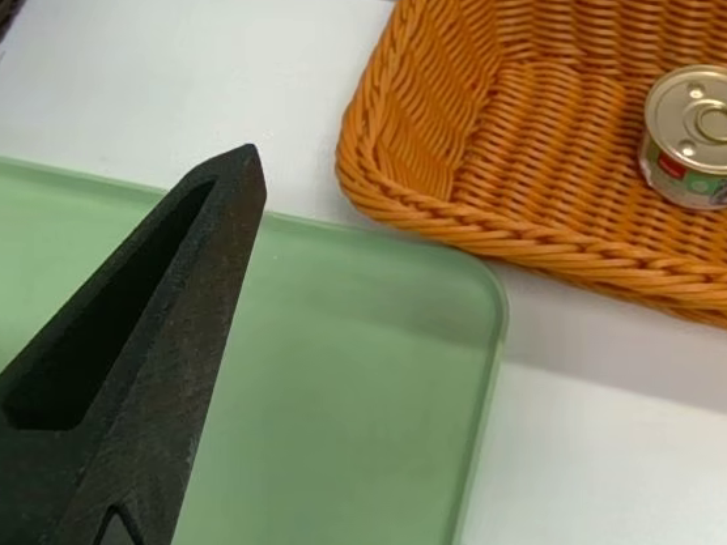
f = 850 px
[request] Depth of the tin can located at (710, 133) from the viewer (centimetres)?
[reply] ~38cm
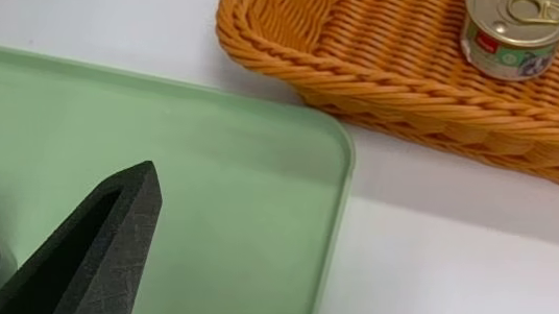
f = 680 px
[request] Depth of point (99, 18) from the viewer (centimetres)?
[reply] ~48cm
